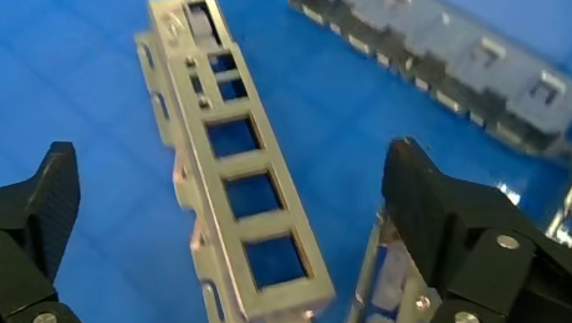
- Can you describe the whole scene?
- Several metal parts rest on a bright blue surface, with a long, pale metal piece with a row of rectangular openings lying near the middle. A greyer metal part is at the top right, and more metal pieces are partly hidden at the lower right. Black gripper fingers come into view from the left and right edges.
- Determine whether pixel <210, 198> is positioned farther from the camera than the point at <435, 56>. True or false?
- False
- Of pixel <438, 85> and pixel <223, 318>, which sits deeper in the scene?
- Pixel <438, 85>
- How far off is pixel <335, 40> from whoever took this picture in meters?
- 0.230m
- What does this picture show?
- It shows a long metal piece with rectangular cutouts lying on a blue surface between two black gripper fingers, with other metal parts nearby.
